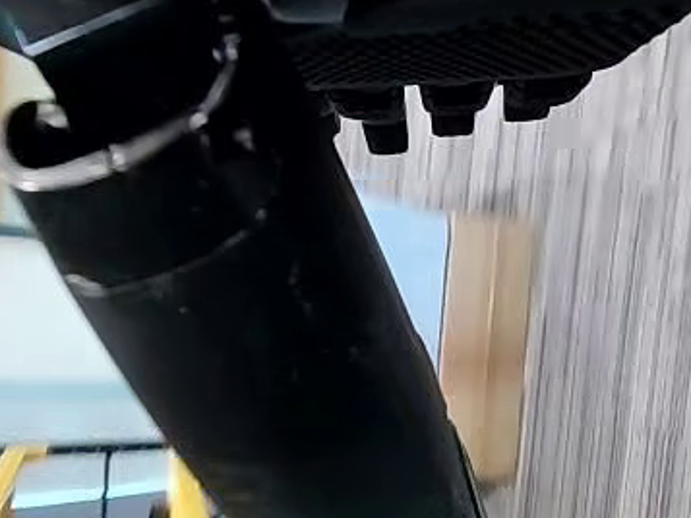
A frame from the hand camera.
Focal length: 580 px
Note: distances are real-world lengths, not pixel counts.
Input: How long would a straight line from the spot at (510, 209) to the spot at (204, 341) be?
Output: 1130 mm.
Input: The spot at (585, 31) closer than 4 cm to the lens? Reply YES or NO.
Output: NO.
